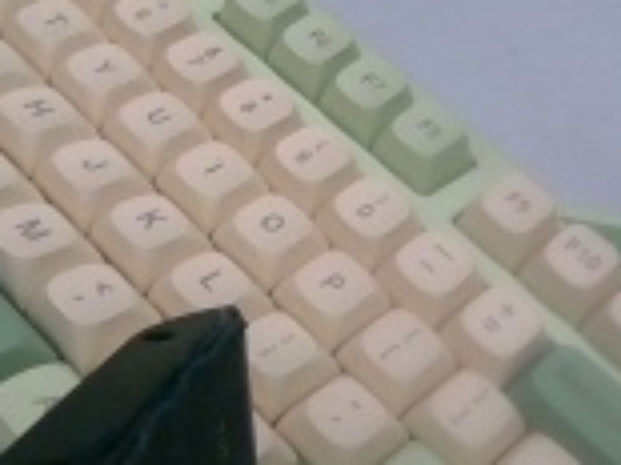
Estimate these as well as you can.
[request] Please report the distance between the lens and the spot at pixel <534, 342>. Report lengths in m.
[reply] ~0.171 m
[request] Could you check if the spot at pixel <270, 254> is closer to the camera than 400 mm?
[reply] Yes
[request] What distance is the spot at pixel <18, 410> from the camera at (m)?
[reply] ~0.152 m
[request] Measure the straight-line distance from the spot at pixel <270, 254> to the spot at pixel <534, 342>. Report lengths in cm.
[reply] ~5.6 cm
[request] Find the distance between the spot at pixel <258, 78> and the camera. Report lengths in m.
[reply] ~0.223 m
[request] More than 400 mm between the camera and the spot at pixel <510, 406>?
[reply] No
